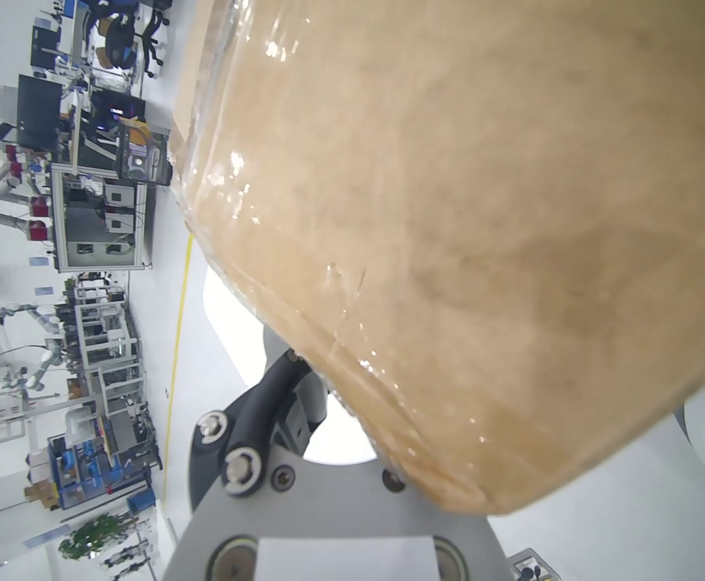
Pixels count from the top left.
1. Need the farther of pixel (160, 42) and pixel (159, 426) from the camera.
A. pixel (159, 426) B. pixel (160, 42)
A. pixel (159, 426)
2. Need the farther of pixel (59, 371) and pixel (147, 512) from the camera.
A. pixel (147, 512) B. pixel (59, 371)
A. pixel (147, 512)
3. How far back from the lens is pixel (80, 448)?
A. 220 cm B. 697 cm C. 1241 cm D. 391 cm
D. 391 cm
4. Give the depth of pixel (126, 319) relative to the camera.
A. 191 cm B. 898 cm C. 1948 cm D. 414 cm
D. 414 cm
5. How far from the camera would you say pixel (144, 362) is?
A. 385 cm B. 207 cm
A. 385 cm
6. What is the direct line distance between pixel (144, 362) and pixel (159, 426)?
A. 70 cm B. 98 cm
B. 98 cm
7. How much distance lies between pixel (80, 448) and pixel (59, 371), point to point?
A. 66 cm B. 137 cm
B. 137 cm
